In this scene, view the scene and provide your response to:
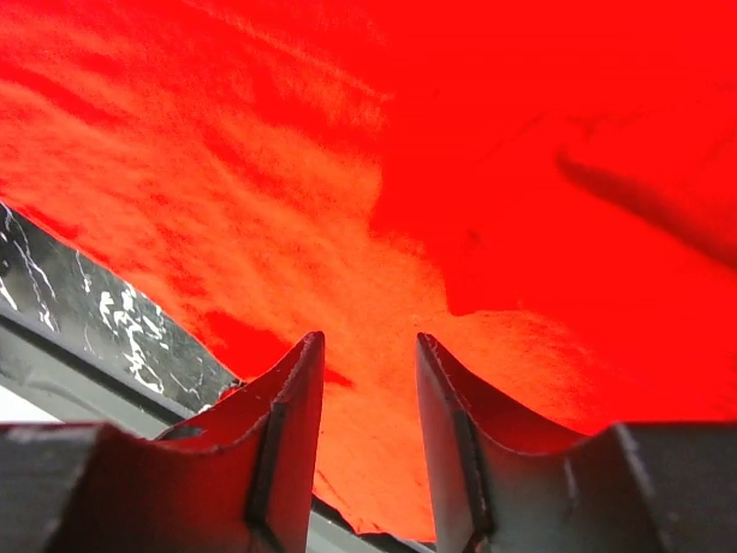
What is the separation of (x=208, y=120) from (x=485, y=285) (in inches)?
4.69

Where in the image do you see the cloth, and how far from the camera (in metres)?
[285, 167], 0.174 metres

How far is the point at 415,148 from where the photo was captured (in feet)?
0.496

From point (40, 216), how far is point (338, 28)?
21.2 cm

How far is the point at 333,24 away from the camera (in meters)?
0.138

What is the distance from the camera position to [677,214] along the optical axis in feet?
0.433

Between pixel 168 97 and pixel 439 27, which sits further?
pixel 168 97

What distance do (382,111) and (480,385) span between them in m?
0.091

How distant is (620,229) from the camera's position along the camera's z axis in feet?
0.462

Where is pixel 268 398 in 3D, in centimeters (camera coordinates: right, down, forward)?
(-2.0, 2.4, 9.2)

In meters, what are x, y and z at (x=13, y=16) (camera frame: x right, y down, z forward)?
(-0.137, -0.101, 0.183)

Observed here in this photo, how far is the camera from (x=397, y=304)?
0.636ft

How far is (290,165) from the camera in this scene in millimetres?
173

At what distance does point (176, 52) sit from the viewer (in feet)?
0.538

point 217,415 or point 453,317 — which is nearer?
point 217,415

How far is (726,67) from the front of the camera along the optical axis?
10.9 cm

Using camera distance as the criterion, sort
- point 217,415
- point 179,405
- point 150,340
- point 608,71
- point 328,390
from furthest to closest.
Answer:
point 179,405, point 150,340, point 328,390, point 608,71, point 217,415

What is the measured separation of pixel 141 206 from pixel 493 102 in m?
0.166
